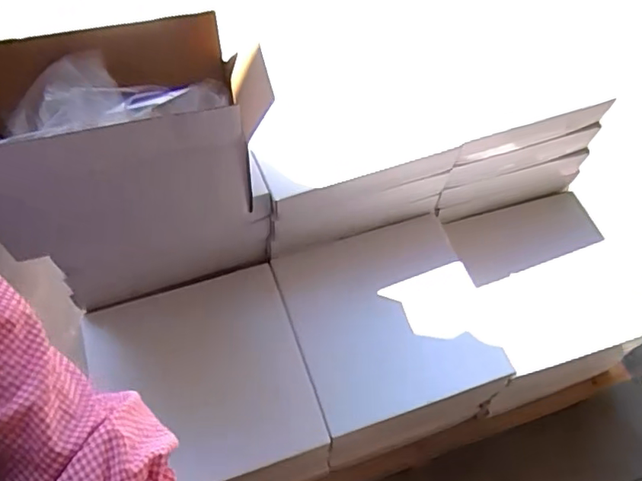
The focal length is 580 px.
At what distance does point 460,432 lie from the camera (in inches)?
45.32

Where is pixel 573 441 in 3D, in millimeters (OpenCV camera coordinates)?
(610, 488, 1408)

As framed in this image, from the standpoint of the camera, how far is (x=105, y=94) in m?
0.635

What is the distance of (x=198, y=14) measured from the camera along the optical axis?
72.7 centimetres

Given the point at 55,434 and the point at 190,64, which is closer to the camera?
the point at 55,434

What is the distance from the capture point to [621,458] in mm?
1351

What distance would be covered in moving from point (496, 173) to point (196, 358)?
2.033 feet

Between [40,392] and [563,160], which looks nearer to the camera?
[40,392]

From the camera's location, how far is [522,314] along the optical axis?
1017mm

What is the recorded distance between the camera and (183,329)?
0.930m

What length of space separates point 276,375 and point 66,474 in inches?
22.79

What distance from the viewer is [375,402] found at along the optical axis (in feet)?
2.878

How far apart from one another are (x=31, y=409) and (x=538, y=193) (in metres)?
1.080

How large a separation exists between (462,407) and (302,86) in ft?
2.146

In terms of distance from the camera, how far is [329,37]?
77.0 cm

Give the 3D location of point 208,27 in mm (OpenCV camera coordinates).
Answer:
(-144, -272, 733)

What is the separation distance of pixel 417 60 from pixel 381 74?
57 mm

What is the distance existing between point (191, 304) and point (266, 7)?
0.480 meters

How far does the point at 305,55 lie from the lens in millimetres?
806

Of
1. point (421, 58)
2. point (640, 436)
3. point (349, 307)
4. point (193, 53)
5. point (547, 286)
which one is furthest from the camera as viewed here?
point (640, 436)

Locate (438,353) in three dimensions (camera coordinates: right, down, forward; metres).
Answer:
(0.189, 0.183, 0.938)

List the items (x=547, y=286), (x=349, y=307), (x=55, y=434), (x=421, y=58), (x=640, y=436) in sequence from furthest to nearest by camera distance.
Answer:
(x=640, y=436)
(x=547, y=286)
(x=349, y=307)
(x=421, y=58)
(x=55, y=434)

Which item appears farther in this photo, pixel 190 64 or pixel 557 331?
pixel 557 331
